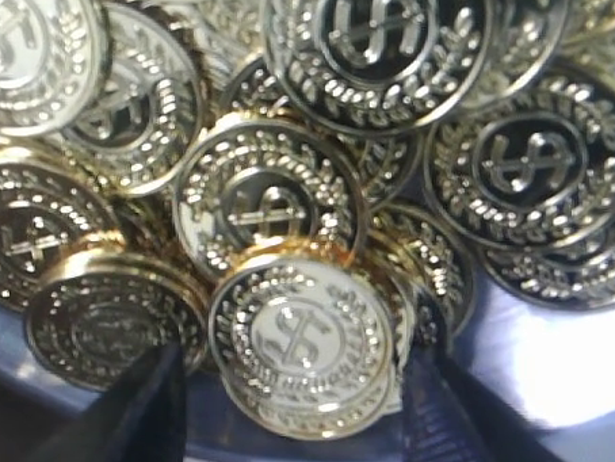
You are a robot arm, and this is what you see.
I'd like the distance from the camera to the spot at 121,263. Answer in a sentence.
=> The depth at the spot at 121,263 is 4.7 in.
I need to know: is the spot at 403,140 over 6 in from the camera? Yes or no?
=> no
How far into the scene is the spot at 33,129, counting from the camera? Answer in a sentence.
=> The camera sees the spot at 33,129 at a depth of 4.4 in.
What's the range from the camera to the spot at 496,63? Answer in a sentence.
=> From where the picture was taken, the spot at 496,63 is about 3.9 in away.
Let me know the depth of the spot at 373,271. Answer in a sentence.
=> The range from the camera to the spot at 373,271 is 4.6 in.
